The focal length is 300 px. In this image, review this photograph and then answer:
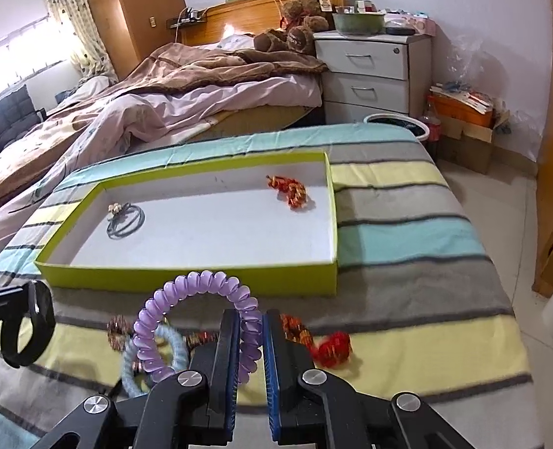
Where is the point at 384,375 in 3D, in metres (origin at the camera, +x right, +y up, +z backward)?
(0.064, -0.085, -0.152)

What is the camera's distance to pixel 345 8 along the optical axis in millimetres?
1144

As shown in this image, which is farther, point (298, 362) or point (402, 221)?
point (402, 221)

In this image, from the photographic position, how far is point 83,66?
6.919 ft

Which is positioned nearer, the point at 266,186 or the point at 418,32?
the point at 266,186

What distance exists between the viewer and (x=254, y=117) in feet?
3.41

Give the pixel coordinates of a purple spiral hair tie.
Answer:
(191, 322)

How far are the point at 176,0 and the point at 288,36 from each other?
1.58 m

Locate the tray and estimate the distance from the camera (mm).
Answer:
[201,228], 279 mm

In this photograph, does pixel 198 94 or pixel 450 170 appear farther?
pixel 450 170

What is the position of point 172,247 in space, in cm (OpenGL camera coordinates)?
(-9.3, -2.1, -26.3)

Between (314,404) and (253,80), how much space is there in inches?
45.60

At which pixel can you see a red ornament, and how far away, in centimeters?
(332,346), 16.0 centimeters

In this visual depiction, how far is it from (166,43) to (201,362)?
2.61 meters

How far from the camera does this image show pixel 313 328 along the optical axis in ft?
0.60

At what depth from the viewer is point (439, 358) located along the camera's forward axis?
152mm

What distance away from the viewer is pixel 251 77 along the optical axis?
1048 mm

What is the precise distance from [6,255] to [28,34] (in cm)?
293.1

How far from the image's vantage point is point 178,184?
33.2 cm

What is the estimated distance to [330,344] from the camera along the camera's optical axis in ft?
0.53
